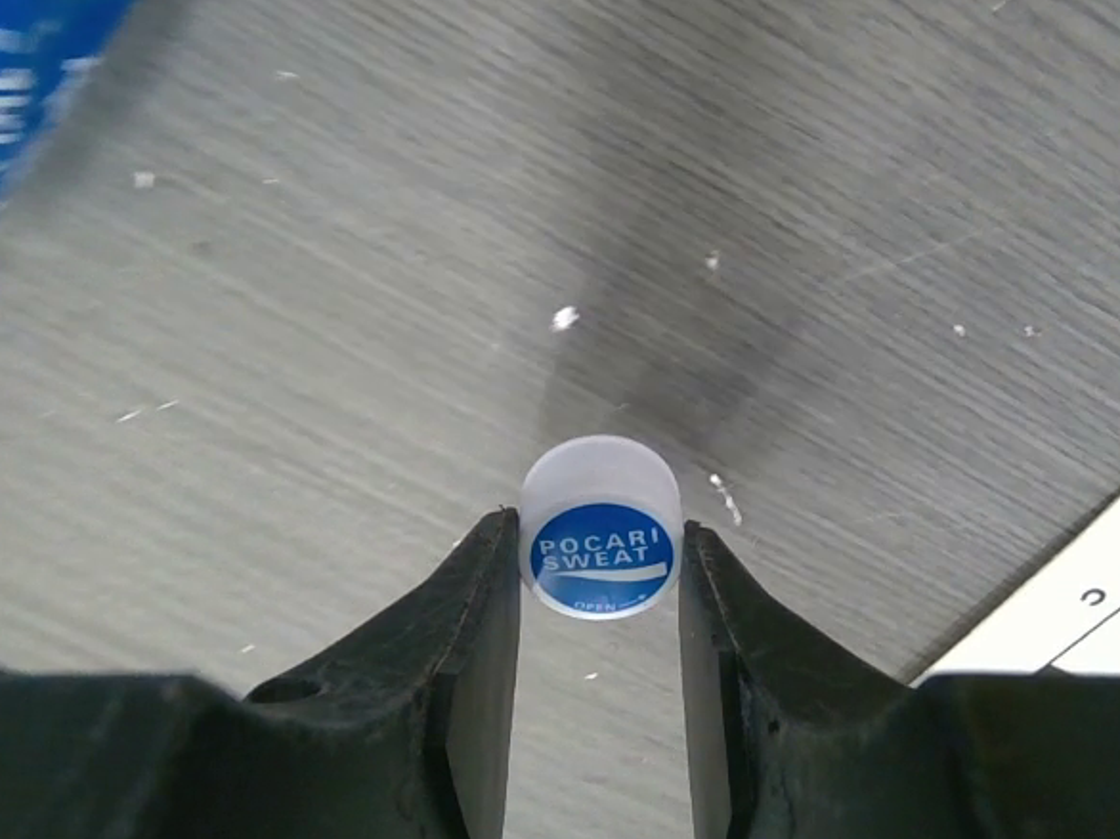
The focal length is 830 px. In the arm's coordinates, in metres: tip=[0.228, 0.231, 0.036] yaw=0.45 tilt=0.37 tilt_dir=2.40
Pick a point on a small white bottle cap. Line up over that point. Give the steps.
Small white bottle cap: at (599, 505)
Going straight down, the gripper lands at: (601, 539)
Offset right in the image ≈ 0.002 m
Offset up in the image ≈ 0.015 m
Image right, in the arm's axes = (cos(yaw), sin(yaw)) = (cos(0.45), sin(0.45)) = (0.900, 0.435)
Image up, in the arm's axes = (-sin(yaw), cos(yaw)) = (-0.435, 0.900)
Move = offset right × image right + offset up × image up = 0.002 × (0.900, 0.435) + 0.015 × (-0.435, 0.900) = (-0.005, 0.014) m
Goal = tip + move = (0.228, 0.231) + (-0.005, 0.014) = (0.223, 0.245) m
Length of the move = √((-0.005)² + 0.014²) = 0.015 m
Lined up before the move (within 0.02 m)? 0.015 < 0.02, so yes
